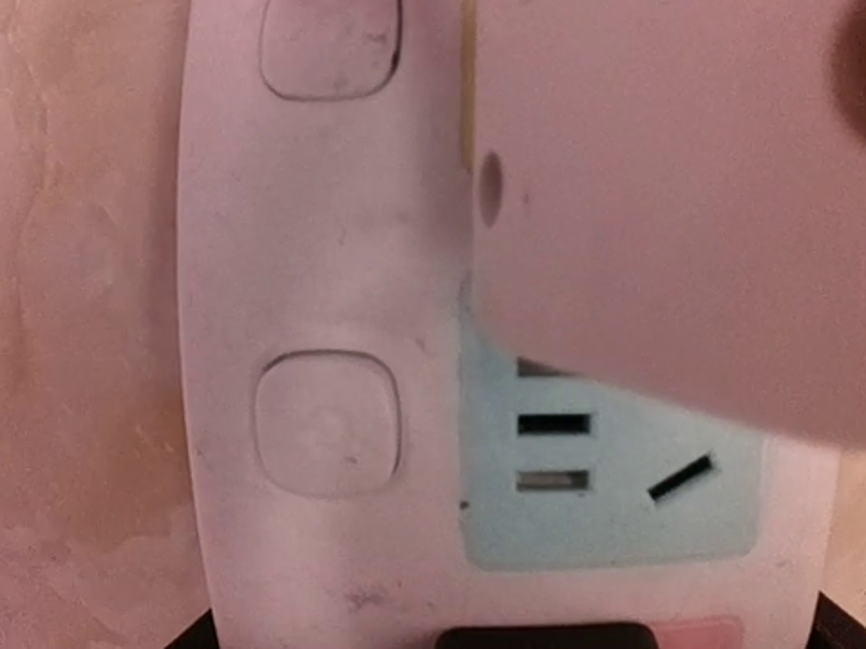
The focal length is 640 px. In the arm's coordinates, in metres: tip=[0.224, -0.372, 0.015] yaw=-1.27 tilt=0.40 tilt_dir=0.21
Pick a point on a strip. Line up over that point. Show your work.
Strip: at (317, 244)
Spot straight below the gripper: (514, 596)
Gap right in the image ≈ -0.021 m
Gap up in the image ≈ 0.058 m
Image right, in the arm's axes = (cos(yaw), sin(yaw)) = (cos(-1.27), sin(-1.27)) = (0.296, -0.955)
Image up, in the arm's axes = (-sin(yaw), cos(yaw)) = (0.955, 0.296)
Move = gap right × image right + gap up × image up = -0.021 × (0.296, -0.955) + 0.058 × (0.955, 0.296) = (0.049, 0.037) m
New position = tip + move = (0.224, -0.372) + (0.049, 0.037) = (0.273, -0.335) m
Length of the move = √(0.049² + 0.037²) = 0.061 m
Lined up before the move (within 0.02 m)? 0.061 ≥ 0.02, so no
